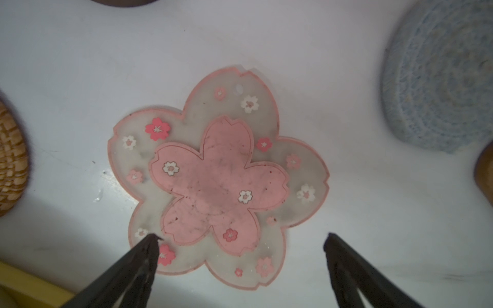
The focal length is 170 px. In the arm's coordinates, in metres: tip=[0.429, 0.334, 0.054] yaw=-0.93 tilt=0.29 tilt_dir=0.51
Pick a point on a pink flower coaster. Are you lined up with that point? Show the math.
Pink flower coaster: at (218, 181)
Spot straight below the gripper: (236, 208)
Offset right in the picture ≈ -0.014 m
Offset up in the picture ≈ 0.020 m
Picture right, in the arm's axes = (cos(yaw), sin(yaw)) = (cos(-0.93), sin(-0.93)) = (0.598, -0.802)
Picture up, in the arm's axes = (-sin(yaw), cos(yaw)) = (0.802, 0.598)
Move = offset right · picture right + offset up · picture up = -0.014 · (0.598, -0.802) + 0.020 · (0.802, 0.598) = (0.008, 0.023) m
Goal = tip + move = (0.429, 0.334) + (0.008, 0.023) = (0.437, 0.357) m
Distance to move = √(0.008² + 0.023²) = 0.024 m
Lined up (within 0.02 m)? 0.024 ≥ 0.02, so no
